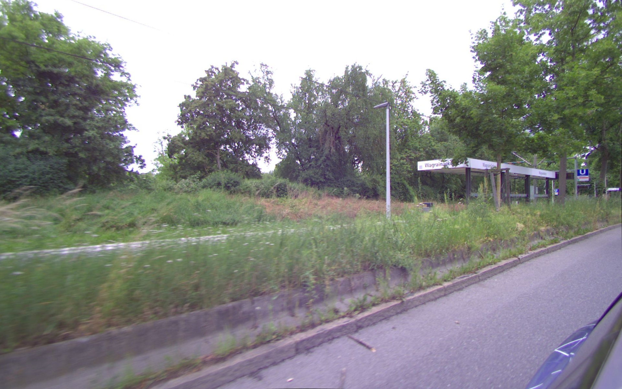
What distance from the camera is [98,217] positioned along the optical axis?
14.9 meters

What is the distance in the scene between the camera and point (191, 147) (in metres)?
26.8

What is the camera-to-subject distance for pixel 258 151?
27734mm

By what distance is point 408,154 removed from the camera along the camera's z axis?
3494 cm

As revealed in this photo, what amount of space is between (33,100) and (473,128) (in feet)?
71.1

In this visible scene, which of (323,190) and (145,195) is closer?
(145,195)

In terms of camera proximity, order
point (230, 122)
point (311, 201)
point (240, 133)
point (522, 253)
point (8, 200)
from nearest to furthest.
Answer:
point (522, 253), point (8, 200), point (311, 201), point (230, 122), point (240, 133)

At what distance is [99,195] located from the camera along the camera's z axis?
56.1ft

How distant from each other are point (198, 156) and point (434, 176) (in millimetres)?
29272

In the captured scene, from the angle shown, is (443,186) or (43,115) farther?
(443,186)

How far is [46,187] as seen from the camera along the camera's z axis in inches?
677

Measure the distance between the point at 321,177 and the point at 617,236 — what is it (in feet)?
64.3

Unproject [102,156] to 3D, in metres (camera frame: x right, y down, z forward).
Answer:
(-12.57, -2.01, 19.77)

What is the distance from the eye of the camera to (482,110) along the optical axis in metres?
9.74

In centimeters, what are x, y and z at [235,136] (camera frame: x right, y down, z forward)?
(-589, -426, 2631)

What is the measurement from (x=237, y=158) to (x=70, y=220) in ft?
49.9

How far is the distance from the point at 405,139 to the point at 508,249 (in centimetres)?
3254

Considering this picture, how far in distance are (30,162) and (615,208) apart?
31.7m

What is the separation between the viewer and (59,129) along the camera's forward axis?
1811cm

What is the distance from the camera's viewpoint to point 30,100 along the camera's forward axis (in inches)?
677

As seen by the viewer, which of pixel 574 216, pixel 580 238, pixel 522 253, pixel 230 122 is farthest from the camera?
pixel 230 122

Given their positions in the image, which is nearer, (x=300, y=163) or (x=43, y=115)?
(x=43, y=115)

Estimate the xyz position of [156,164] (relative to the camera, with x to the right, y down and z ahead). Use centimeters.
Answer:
(-2570, -430, 5487)
